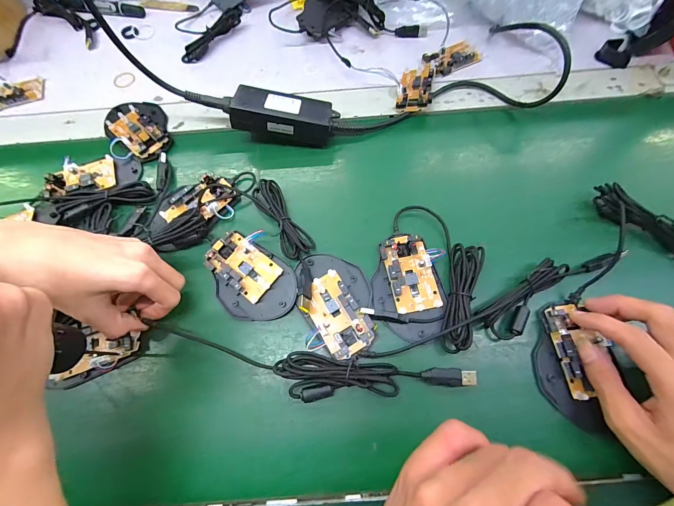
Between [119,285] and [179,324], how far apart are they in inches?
3.11

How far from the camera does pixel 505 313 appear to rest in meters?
0.289

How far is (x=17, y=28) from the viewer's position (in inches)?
18.46

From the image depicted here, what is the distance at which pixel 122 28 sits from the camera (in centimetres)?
46.4

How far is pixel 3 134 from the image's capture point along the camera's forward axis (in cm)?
39.8

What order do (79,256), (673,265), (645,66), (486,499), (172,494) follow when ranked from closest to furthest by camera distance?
1. (486,499)
2. (79,256)
3. (172,494)
4. (673,265)
5. (645,66)

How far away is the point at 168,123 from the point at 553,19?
52.0cm

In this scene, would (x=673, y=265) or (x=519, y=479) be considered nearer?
(x=519, y=479)

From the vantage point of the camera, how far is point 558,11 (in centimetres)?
38.2

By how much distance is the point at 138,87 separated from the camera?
0.423 m

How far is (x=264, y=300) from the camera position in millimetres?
302

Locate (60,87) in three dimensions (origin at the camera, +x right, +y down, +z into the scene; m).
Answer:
(-0.394, -0.236, 0.428)

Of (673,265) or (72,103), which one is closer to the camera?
(673,265)

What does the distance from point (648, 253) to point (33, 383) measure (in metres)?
0.523

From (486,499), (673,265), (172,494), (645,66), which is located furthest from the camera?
(645,66)

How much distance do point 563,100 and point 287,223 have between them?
0.400 metres

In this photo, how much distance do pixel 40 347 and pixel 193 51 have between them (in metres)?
0.439

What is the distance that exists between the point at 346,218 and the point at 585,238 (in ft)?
0.824

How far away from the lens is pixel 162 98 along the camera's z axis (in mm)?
416

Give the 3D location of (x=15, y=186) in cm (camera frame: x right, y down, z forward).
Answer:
(-39.3, -8.1, 36.8)

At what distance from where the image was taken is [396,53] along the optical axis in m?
0.434

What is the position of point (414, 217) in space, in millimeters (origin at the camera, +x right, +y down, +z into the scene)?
(87, -39, 338)

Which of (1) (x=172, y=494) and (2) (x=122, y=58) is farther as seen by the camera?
(2) (x=122, y=58)
